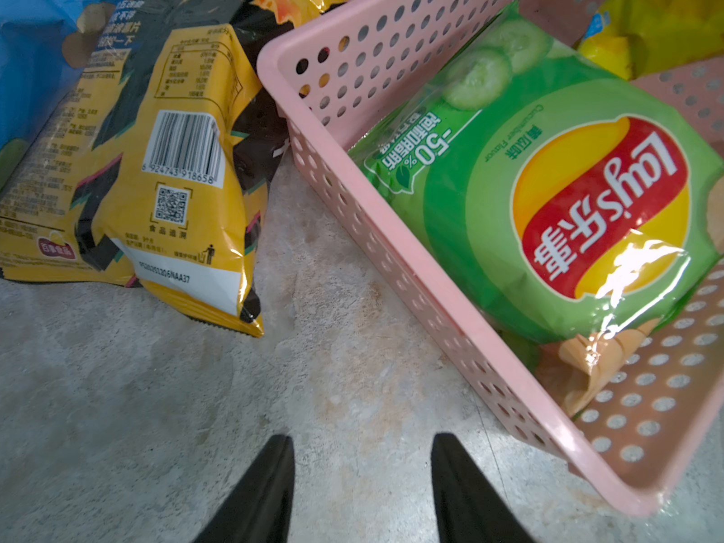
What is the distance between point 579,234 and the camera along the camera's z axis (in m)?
0.151

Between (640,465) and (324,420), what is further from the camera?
(324,420)

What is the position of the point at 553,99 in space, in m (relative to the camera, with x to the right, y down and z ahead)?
(0.102, -0.085, 0.163)

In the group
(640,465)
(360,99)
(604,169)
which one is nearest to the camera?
(640,465)

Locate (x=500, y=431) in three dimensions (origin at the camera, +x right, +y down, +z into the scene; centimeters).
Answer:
(9.0, 9.7, 19.5)

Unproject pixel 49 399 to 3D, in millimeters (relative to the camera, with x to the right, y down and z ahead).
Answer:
(-175, 67, 169)

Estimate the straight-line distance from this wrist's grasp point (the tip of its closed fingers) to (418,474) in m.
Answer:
0.114

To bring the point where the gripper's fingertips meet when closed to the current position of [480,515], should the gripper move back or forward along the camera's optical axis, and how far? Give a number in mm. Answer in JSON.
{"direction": "back", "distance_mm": 33}

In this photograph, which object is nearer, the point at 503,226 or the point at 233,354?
the point at 503,226

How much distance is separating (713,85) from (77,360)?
476 mm

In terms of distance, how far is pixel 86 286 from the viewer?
0.616 ft

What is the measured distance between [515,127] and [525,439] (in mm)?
162

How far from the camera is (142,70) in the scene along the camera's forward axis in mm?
148

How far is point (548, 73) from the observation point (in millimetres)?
167

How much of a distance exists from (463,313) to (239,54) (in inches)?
5.99

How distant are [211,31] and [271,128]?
5.1cm

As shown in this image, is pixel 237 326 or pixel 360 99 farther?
pixel 360 99

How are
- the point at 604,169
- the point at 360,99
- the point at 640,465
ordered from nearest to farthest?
1. the point at 640,465
2. the point at 604,169
3. the point at 360,99

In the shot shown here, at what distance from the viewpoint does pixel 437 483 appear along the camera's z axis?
91 mm

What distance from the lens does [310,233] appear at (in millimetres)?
216

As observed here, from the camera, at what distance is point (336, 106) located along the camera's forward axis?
20.5 centimetres

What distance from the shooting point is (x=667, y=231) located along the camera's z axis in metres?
0.156

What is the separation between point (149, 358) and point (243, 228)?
10.6 centimetres

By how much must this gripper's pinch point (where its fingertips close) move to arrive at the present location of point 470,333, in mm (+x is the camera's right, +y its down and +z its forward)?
(42, -29, 25)

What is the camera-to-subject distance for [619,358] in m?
0.153

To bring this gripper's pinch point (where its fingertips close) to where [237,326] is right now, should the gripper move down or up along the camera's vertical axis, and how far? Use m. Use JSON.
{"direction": "up", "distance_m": 0.028}

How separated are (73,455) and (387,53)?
0.288m
